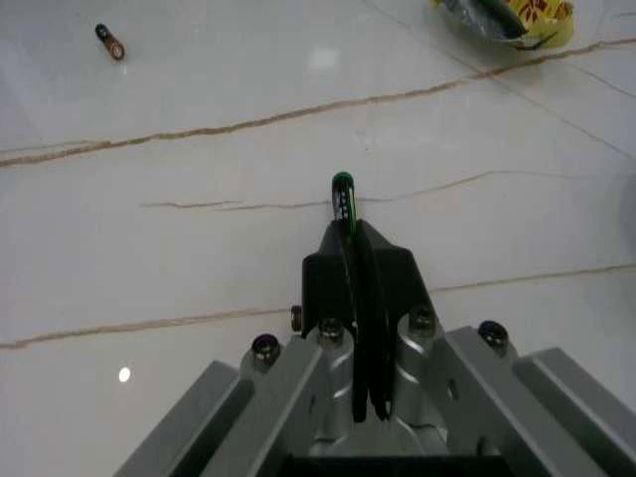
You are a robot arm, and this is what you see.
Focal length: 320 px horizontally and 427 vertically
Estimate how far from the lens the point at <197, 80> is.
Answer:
about 194 mm
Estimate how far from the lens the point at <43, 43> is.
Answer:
about 236 mm
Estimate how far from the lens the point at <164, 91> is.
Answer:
about 192 mm
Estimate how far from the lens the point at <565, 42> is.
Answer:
about 180 mm
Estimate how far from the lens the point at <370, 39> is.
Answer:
about 198 mm
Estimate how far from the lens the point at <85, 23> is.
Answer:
about 248 mm
